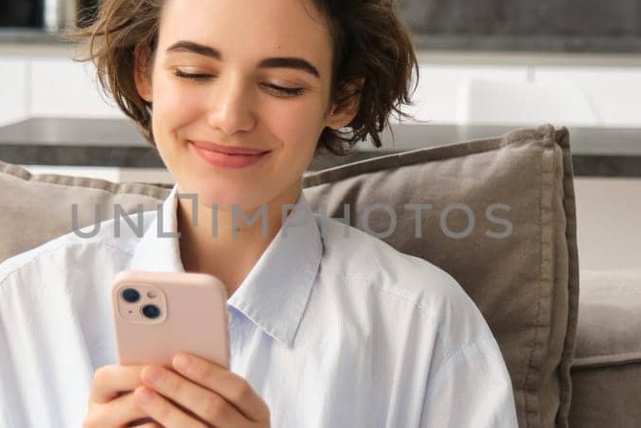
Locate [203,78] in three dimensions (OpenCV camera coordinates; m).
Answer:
(-0.10, -0.11, 1.25)

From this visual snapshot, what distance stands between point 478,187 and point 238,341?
1.01 ft

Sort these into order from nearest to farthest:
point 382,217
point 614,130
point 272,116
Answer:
point 272,116
point 382,217
point 614,130

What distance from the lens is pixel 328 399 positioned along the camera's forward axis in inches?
48.8

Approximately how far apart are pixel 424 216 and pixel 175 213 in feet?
0.83

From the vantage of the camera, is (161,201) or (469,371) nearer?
(469,371)

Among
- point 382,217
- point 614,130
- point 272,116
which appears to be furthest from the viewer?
point 614,130

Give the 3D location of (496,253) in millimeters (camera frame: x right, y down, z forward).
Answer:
(169, 38, 1440)

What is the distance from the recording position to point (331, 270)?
132 centimetres

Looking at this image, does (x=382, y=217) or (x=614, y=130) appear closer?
(x=382, y=217)

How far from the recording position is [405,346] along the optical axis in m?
1.26

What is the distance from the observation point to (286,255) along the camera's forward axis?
1.30 m

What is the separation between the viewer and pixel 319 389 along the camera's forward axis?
125 centimetres

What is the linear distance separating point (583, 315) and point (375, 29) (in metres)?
0.40

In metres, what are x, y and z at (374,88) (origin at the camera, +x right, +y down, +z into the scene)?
(0.05, -0.12, 1.39)

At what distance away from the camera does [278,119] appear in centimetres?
125

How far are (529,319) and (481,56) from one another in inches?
122

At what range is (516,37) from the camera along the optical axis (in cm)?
448

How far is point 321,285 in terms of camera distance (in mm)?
1309

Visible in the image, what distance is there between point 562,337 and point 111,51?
20.0 inches

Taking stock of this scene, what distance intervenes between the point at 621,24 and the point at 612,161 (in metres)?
2.83

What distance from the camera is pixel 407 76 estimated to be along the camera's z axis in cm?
139

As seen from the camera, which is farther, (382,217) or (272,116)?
(382,217)
